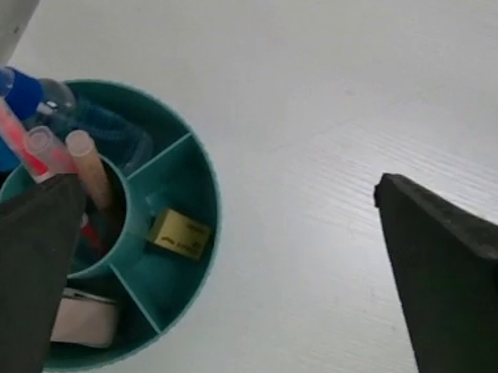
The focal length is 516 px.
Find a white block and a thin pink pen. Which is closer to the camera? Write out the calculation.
White block: pixel (82, 320), depth ≈ 27.0 cm
Thin pink pen: pixel (89, 167), depth ≈ 23.5 cm
Compare the depths: 23.5 < 27.0
Closer: thin pink pen
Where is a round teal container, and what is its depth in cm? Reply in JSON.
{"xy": [203, 201], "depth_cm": 31.3}
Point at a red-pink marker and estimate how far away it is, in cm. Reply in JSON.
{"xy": [19, 137], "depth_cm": 22.5}
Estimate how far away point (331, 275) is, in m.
0.354
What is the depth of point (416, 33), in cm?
41.0
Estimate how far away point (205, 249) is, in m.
0.301
